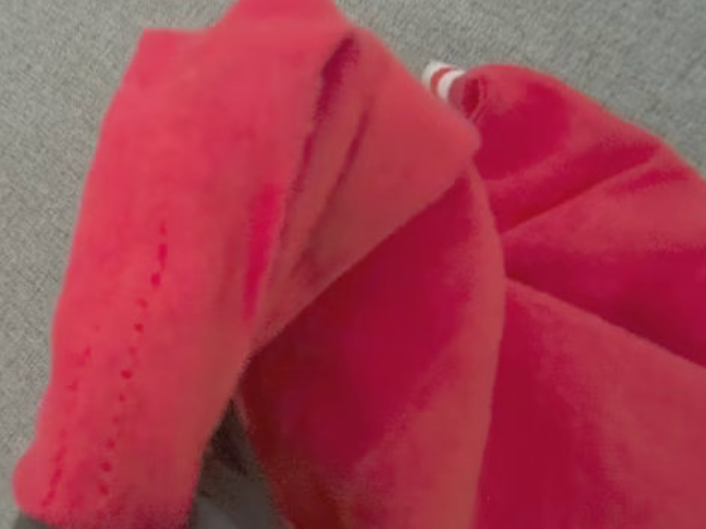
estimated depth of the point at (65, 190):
7 in
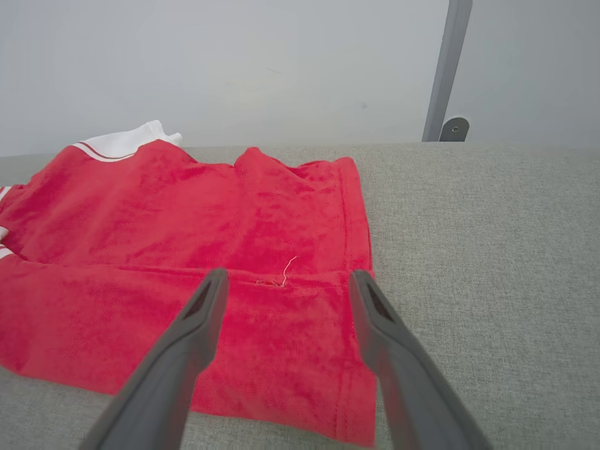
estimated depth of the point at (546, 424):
6 in
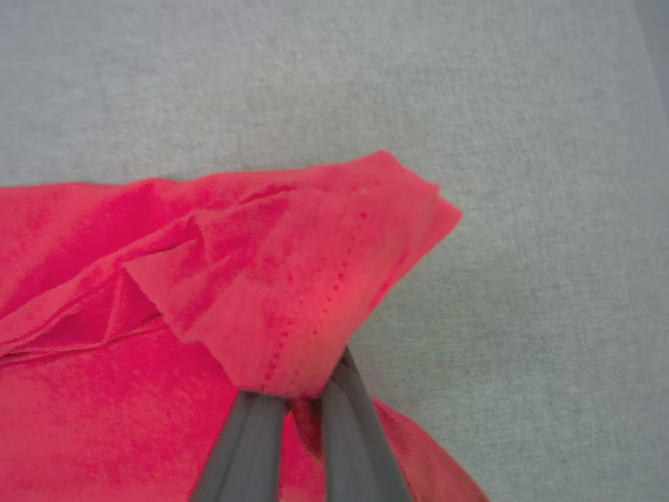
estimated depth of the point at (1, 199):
6 in
